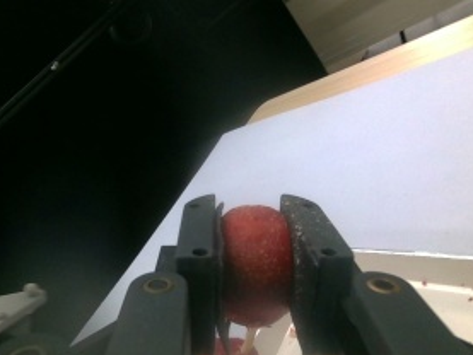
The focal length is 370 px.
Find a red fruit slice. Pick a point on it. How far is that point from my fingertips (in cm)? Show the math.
Where the fingertips would meet: at (244, 226), depth ≈ 11.2 cm
Red fruit slice: at (256, 234), depth ≈ 9.4 cm
Ahead = object depth − fingertip depth = 9.4 − 11.2 = -1.8 cm
Right of the fingertips ≈ 0.2 cm
Down from the fingertips ≈ 0.1 cm
Total distance = √(ahead² + right² + down²) = √((-1.8)² + 0.2² + 0.1²) = 1.8 cm
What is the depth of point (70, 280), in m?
1.05
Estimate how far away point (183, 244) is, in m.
0.08
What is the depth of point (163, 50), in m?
1.15
